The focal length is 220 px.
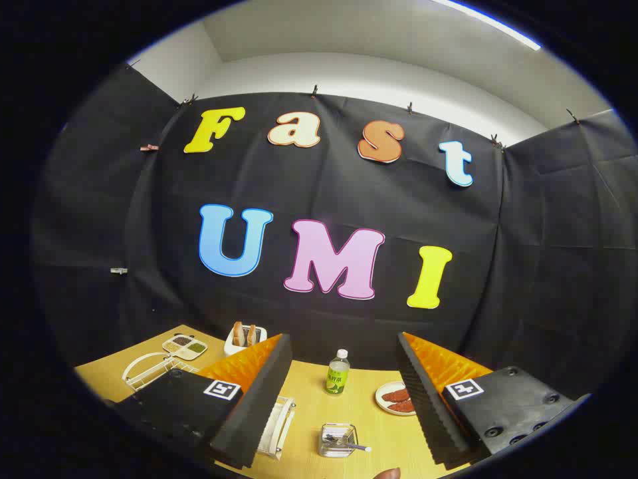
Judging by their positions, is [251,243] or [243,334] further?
[251,243]

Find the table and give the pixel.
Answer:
(369,412)

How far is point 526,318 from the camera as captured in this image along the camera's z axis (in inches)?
20.27

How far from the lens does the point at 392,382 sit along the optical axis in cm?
54.2

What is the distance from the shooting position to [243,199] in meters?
0.792

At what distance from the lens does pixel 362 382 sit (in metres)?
0.579

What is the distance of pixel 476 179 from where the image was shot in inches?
30.13

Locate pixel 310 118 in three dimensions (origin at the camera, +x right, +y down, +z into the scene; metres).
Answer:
(-0.058, -0.586, 0.793)

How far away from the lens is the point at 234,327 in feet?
1.883

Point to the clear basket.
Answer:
(337, 440)

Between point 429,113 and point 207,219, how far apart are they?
116.1cm

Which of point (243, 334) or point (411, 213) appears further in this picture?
point (411, 213)

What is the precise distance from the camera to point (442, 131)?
2.555ft

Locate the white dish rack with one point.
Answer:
(280, 426)

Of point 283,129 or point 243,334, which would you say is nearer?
point 243,334

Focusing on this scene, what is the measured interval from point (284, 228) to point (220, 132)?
62.2 cm

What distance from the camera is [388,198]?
773mm

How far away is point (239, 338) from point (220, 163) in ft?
2.473

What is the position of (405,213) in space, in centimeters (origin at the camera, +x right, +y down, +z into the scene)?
(32.2, -11.7, 77.1)

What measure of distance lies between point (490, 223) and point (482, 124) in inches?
26.92
